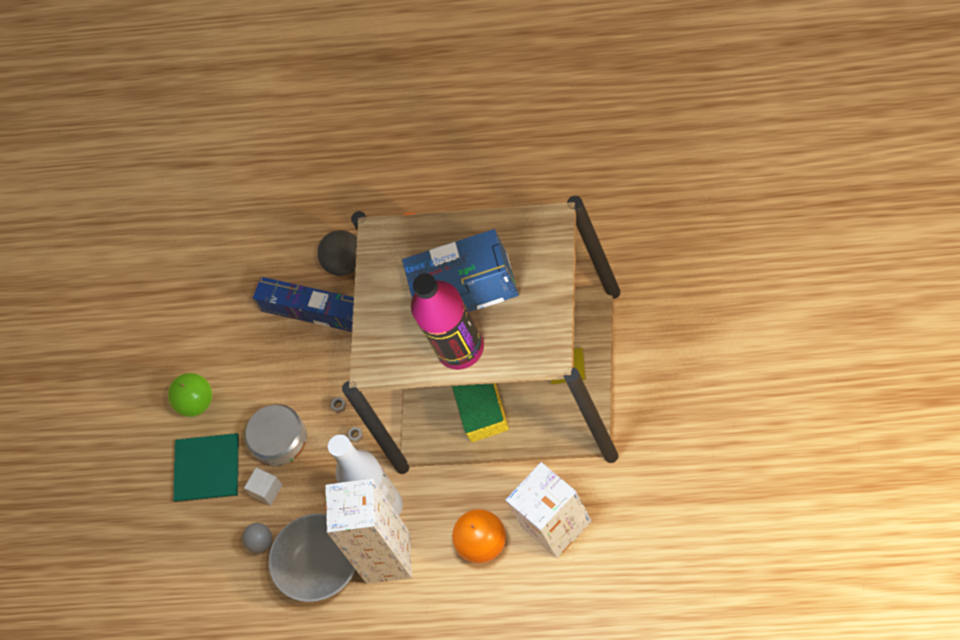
camera depth of the tile @ (x=206, y=467) (feet)	13.9
depth of point (x=381, y=505) (feet)	13.1
real distance point (x=417, y=148) to the tile @ (x=206, y=467) (feet)	1.9
